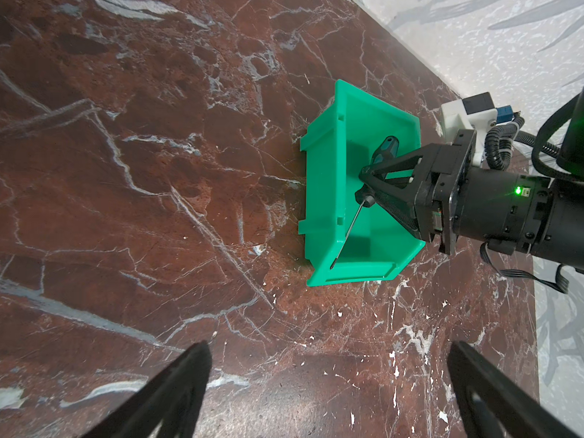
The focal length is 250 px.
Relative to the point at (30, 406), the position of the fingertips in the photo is higher.
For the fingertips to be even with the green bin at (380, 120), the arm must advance 23.1 cm.
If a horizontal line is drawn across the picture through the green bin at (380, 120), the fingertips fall below it.
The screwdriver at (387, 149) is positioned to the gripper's right.
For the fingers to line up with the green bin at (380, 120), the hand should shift 6.1 cm to the right.
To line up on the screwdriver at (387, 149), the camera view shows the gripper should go up.
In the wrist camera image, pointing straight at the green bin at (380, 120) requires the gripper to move up.
